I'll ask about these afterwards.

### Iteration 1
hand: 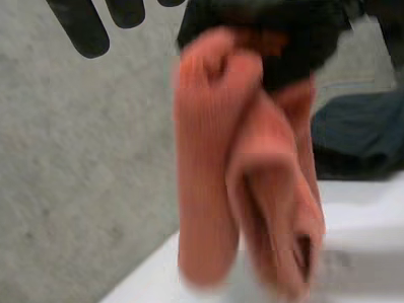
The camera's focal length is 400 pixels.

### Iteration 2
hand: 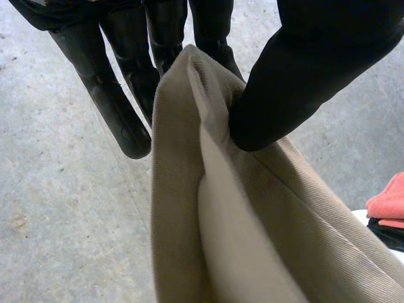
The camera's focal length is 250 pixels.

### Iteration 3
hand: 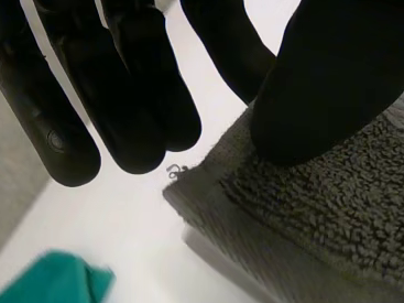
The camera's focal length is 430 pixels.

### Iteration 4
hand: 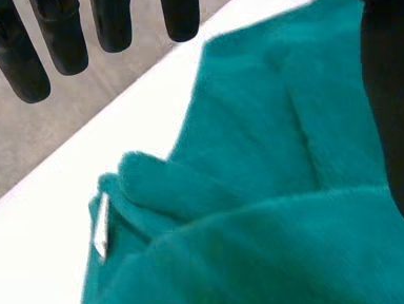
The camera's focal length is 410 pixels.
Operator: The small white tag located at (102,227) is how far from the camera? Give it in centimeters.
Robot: It's 40.5 cm away.
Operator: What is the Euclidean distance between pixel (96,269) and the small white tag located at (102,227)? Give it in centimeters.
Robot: About 5.1 cm.
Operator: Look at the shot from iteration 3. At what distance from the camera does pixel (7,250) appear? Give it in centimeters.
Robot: I'd say 61.9 cm.
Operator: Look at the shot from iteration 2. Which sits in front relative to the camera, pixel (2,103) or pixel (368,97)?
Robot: Pixel (2,103) sits closer.
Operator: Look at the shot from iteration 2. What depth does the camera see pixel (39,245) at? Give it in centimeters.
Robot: That's 54.2 cm.
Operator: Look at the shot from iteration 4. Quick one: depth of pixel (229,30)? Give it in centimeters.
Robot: Around 67.9 cm.
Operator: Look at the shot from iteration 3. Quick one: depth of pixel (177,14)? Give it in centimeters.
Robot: The camera is 67.5 cm from pixel (177,14).
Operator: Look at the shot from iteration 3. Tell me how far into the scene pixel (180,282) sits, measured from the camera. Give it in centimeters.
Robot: Pixel (180,282) sits about 30.3 cm away.
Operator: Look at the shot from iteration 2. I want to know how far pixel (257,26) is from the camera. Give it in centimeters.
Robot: That's 87.5 cm.
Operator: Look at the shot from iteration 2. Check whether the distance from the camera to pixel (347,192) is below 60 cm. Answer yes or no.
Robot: no
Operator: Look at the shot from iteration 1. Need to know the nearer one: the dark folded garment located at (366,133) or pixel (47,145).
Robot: The dark folded garment located at (366,133) is closer to the camera.
